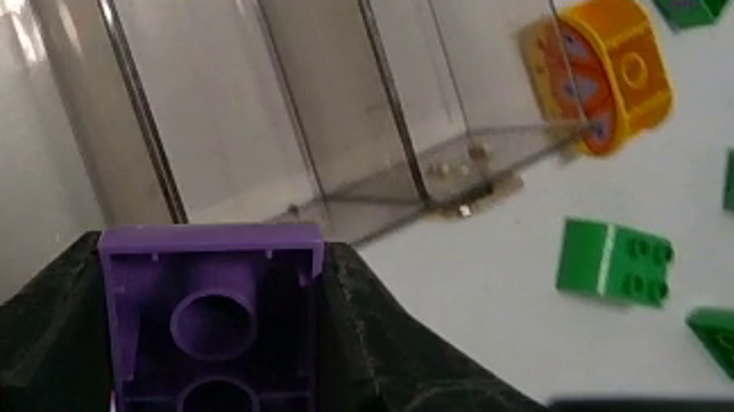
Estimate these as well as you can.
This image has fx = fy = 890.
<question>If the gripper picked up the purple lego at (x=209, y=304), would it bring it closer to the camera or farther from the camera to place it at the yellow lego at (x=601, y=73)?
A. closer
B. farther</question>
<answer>B.</answer>
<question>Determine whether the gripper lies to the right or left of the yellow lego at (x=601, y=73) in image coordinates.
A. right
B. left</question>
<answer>B.</answer>
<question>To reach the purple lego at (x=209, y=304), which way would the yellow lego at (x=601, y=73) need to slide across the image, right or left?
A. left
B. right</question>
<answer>A.</answer>
